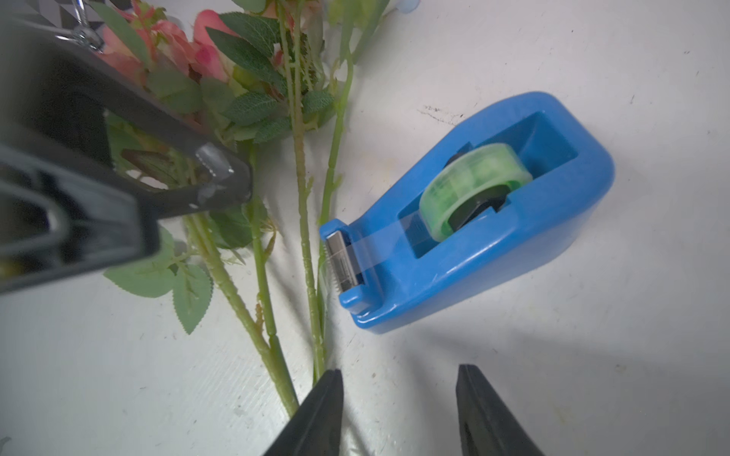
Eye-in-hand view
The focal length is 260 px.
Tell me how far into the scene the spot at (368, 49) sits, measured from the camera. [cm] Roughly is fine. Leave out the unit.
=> 21
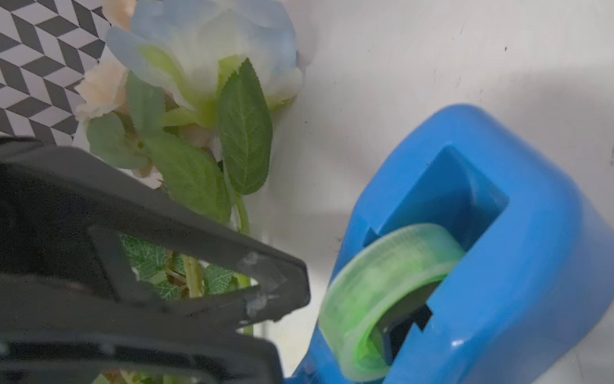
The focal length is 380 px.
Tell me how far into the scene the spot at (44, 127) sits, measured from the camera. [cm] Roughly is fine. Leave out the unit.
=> 56
